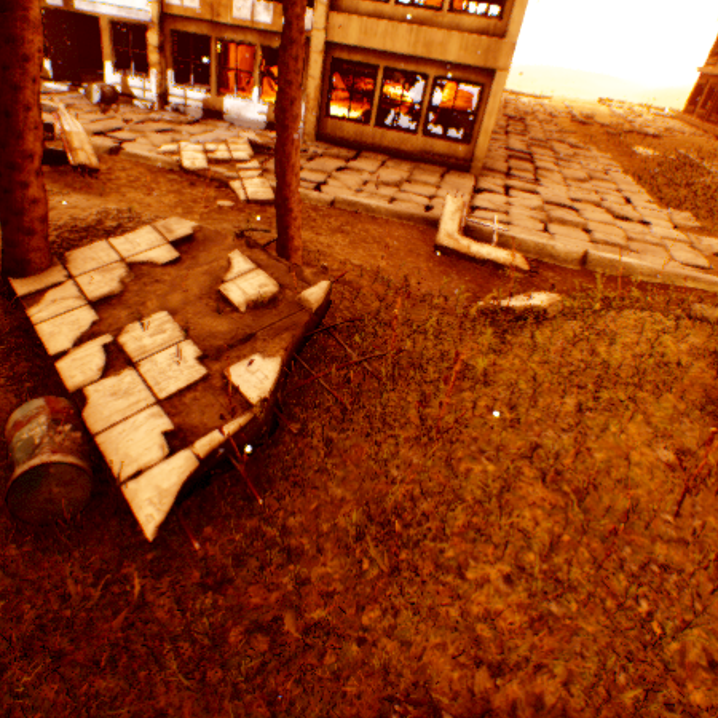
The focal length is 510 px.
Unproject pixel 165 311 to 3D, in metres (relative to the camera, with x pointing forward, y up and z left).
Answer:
(4.99, 0.48, 1.94)

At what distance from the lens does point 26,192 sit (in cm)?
485

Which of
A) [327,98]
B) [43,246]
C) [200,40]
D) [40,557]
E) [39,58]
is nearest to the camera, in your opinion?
[40,557]

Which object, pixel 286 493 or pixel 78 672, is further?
pixel 286 493

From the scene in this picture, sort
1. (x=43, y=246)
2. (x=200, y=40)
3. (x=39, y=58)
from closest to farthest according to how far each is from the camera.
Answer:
(x=39, y=58) → (x=43, y=246) → (x=200, y=40)

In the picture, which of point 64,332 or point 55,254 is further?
point 55,254

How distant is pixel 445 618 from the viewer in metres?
3.03

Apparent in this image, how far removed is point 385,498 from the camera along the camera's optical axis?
11.3ft

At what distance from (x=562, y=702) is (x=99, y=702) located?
243 centimetres

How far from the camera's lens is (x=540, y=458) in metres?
3.98

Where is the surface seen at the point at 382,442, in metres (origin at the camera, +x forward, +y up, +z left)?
(4.29, -0.68, -0.18)

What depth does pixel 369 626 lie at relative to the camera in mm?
3124

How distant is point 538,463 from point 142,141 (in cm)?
1217

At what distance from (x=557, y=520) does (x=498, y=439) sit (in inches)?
26.4

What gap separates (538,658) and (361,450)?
1849mm

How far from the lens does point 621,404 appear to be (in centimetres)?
466

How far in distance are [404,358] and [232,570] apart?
8.90 ft

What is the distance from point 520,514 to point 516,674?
3.25 ft

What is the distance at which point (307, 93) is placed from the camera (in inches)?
551

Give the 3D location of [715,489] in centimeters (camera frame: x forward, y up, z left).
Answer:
(407, -96, -268)

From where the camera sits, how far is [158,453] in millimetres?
3815

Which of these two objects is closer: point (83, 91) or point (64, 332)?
point (64, 332)

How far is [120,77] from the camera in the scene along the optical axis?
49.8ft
